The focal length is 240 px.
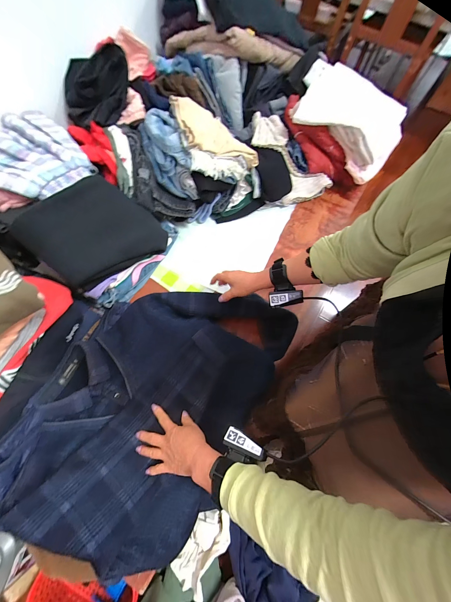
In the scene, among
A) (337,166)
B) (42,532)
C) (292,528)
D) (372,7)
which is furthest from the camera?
(372,7)

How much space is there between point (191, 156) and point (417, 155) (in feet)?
5.85

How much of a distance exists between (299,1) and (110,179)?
4.912 ft

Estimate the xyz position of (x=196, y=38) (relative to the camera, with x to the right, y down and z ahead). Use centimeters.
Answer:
(-9.2, -81.8, 77.0)

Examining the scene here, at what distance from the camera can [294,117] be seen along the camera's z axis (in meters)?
0.75

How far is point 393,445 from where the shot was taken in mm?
355

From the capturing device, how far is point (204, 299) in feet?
1.98

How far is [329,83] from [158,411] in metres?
1.13

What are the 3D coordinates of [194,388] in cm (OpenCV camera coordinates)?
(-6.8, 19.2, 50.2)

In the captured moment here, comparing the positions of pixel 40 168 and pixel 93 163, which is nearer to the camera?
pixel 40 168

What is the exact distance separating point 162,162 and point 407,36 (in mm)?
1444

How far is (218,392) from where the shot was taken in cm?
52.3

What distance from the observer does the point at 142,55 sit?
77.2 centimetres

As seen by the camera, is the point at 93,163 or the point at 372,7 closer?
the point at 93,163

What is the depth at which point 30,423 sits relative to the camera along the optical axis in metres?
0.47

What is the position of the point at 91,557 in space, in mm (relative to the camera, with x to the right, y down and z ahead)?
(-214, 410, 353)

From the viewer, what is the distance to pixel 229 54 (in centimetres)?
75.7

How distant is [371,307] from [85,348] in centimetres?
71.7

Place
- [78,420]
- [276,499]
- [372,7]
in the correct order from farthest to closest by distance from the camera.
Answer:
[372,7] > [78,420] > [276,499]

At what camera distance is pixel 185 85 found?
71.8cm

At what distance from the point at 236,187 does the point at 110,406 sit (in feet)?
2.26

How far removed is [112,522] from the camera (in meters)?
0.38

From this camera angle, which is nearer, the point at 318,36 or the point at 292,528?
the point at 292,528
